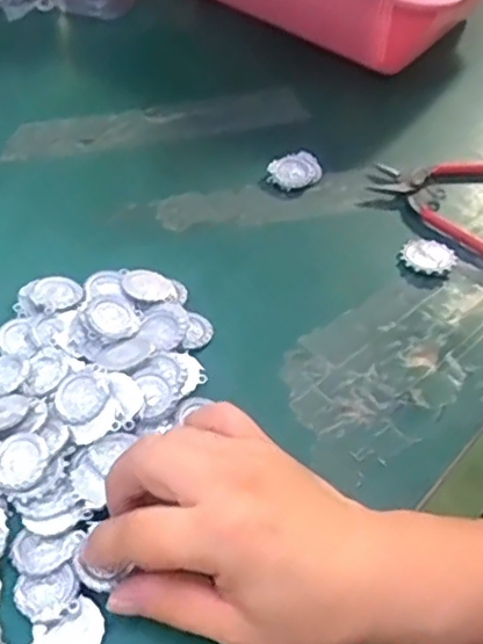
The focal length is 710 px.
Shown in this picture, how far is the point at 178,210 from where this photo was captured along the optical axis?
1.546 ft

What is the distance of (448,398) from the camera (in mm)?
395

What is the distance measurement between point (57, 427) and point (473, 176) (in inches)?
13.93

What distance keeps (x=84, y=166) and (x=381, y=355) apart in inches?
9.36

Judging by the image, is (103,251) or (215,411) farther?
(103,251)

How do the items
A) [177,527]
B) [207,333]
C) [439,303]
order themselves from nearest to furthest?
[177,527] → [207,333] → [439,303]

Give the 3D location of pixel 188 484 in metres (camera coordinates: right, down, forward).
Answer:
(-0.020, 0.062, 0.271)

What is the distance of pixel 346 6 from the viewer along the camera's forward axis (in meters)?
0.552

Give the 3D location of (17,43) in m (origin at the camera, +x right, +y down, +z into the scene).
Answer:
(-0.185, -0.230, 0.588)

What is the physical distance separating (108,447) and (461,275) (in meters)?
0.253

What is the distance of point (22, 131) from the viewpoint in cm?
50.7

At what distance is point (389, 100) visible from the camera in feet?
1.938

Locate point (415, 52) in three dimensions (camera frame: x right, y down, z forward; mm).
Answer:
(133, -207, 566)

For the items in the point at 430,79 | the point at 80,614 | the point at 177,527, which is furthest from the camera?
the point at 430,79

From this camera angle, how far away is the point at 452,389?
1.314ft

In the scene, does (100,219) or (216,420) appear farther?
(100,219)

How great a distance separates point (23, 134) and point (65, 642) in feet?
1.166

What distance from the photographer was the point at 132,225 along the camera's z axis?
1.495ft

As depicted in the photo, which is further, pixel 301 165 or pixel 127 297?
pixel 301 165

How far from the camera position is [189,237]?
454 mm

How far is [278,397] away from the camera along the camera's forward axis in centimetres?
37.7

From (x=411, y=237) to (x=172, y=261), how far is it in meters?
0.159

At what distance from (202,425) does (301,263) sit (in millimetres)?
170
